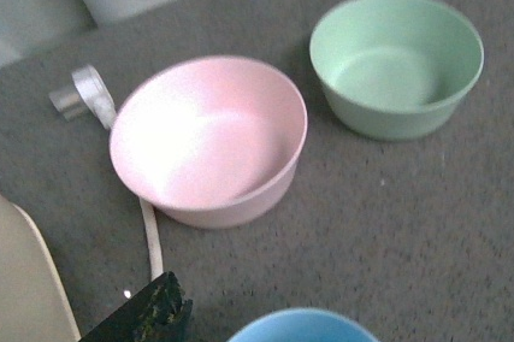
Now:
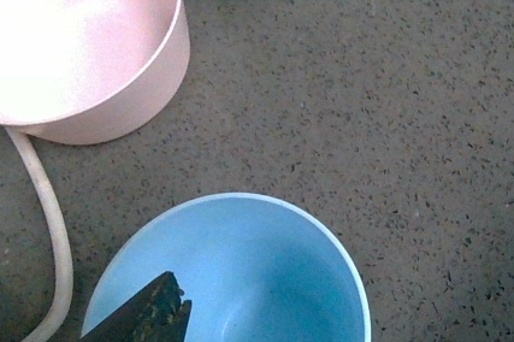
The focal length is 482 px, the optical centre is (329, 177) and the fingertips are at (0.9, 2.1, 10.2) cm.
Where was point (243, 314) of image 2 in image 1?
out of view
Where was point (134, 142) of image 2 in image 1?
[233, 234]
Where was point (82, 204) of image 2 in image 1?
[181, 273]
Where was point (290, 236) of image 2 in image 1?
out of view
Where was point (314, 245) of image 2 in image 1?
out of view
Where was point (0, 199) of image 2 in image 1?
[119, 252]
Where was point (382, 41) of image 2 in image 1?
[448, 201]
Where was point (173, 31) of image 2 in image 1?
[292, 162]
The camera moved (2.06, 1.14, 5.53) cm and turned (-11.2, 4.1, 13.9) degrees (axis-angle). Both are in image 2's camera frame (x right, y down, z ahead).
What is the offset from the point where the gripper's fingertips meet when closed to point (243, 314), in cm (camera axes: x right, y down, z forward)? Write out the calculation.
In image 1: out of view, so can't triangulate
Estimated depth ≈ 20.8 cm
Right of the camera = (x - centre x) × depth / focal length = (243 - 329) × 20.8 / 482 = -3.7 cm
Down from the camera = (y - centre y) × depth / focal length = (314 - 177) × 20.8 / 482 = 5.9 cm
From the fingertips = (right, down, depth) - fingertips = (-3.7, 5.9, 20.8) - (0.9, 2.1, 10.2) = (-4.6, 3.8, 10.6) cm
Between the fingers? no
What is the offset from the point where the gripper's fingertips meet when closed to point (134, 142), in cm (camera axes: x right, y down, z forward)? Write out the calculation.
In image 1: (233, 234)
Lens distortion: small
With the camera's turn undone = (233, 234) rotated by (11.2, -4.1, -13.9) degrees = (203, 166)
Parallax in x = 203 - 134 = 69 px
Pixels from centre = 203 - 329 = -126 px
Depth = (focal length × move right - pixels from centre × move ahead) / parallax = (482 × 2.06 - (-126) × 5.53) / 69 = (992.92 - (-696.78)) / 69 = 1689.7 / 69 = 24.5 cm
Right of the camera = (x - centre x) × depth / focal length = (134 - 329) × 24.5 / 482 = -9.9 cm
Down from the camera = (y - centre y) × depth / focal length = (142 - 177) × 24.5 / 482 = -1.8 cm
From the fingertips = (right, down, depth) - fingertips = (-9.9, -1.8, 24.5) - (0.9, 2.1, 10.2) = (-10.8, -3.9, 14.3) cm
Between the fingers? no
